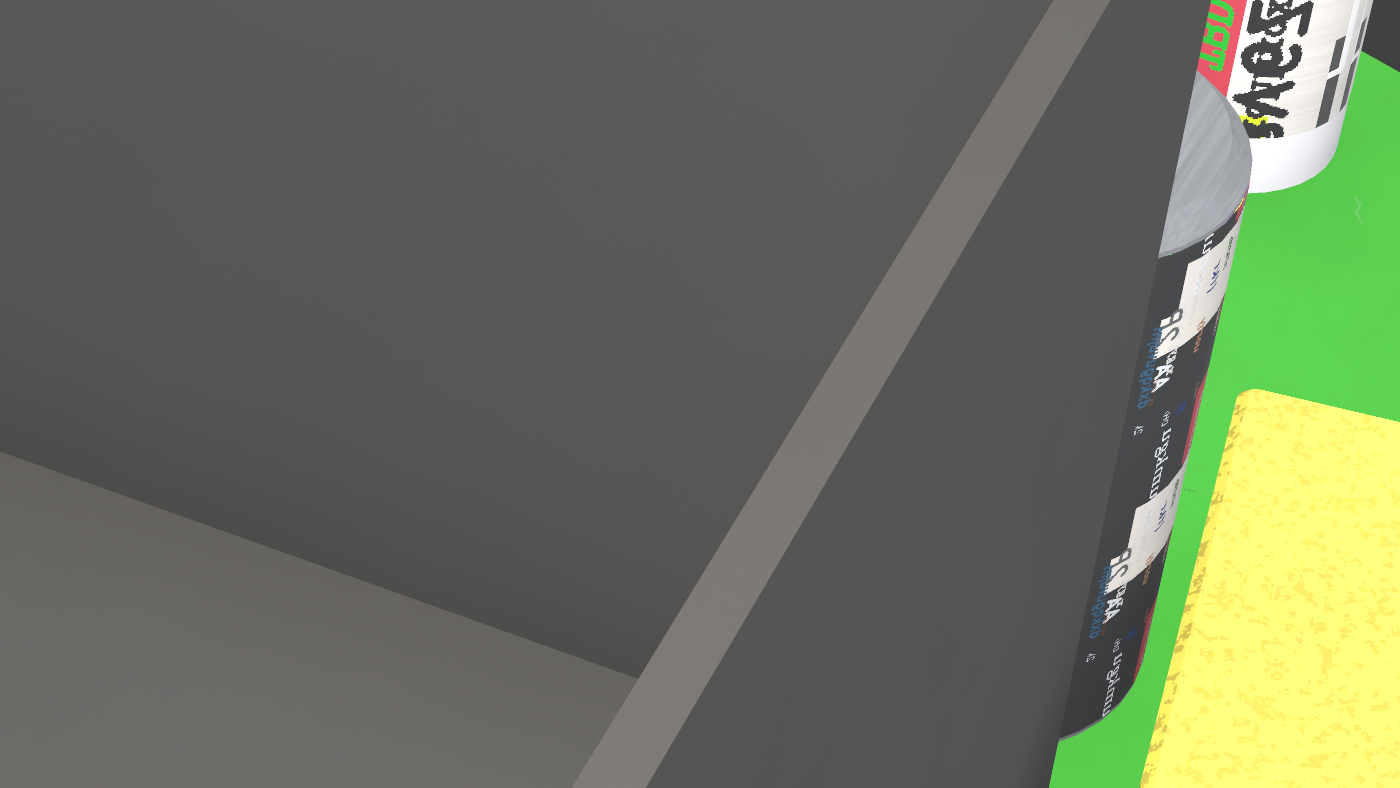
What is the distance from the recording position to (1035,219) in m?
0.444

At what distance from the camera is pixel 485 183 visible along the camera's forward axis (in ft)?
1.948

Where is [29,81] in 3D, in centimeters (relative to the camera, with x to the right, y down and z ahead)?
(-11.6, -5.4, 62.1)

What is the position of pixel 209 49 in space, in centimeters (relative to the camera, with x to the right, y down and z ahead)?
(-8.2, -5.7, 60.0)

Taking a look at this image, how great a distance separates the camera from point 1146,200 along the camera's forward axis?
526 mm

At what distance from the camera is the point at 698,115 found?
1.861 feet

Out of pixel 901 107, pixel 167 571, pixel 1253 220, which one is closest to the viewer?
pixel 901 107

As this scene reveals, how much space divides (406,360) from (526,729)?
70mm

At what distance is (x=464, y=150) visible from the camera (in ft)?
1.940

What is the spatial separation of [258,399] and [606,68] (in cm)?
11.5

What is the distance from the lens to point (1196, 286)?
584 mm

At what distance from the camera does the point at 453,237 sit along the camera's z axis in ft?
1.982

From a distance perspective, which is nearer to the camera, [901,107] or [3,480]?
[901,107]

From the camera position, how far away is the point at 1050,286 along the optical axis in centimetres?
47.0

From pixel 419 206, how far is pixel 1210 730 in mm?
159

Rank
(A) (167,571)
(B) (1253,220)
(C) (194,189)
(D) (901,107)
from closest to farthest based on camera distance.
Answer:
(D) (901,107)
(C) (194,189)
(A) (167,571)
(B) (1253,220)

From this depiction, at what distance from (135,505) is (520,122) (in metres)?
0.138

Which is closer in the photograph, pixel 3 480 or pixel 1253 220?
pixel 3 480

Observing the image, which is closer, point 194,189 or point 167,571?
point 194,189

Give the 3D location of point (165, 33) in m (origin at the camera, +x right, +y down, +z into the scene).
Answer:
(-0.089, -0.060, 0.602)

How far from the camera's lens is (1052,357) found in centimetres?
49.0

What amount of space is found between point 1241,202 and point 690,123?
0.092 meters
